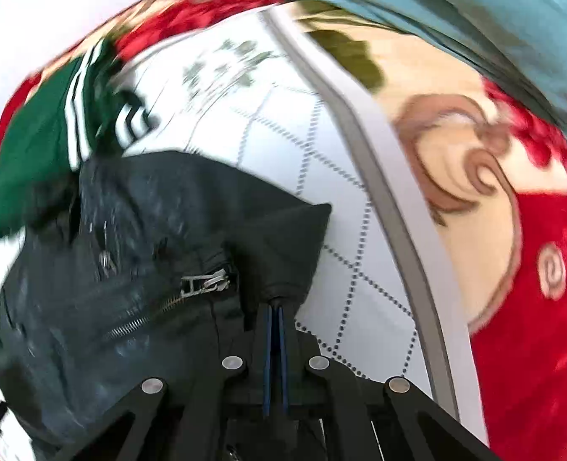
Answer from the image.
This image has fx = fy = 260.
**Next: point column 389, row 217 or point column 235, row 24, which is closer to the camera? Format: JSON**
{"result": "point column 389, row 217"}

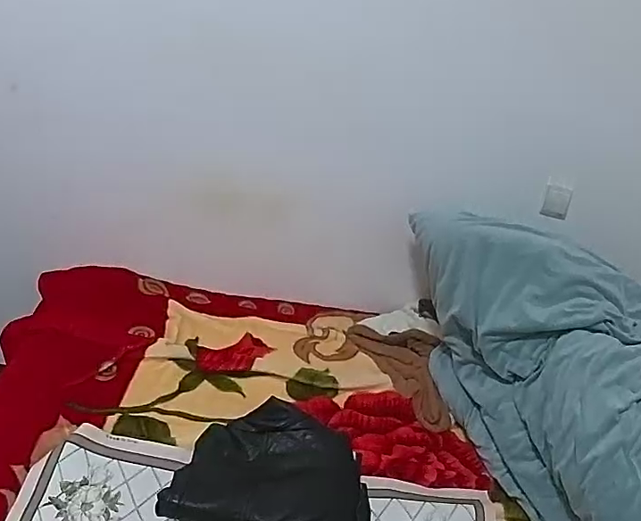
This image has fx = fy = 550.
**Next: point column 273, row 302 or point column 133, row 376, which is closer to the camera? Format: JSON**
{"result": "point column 133, row 376"}

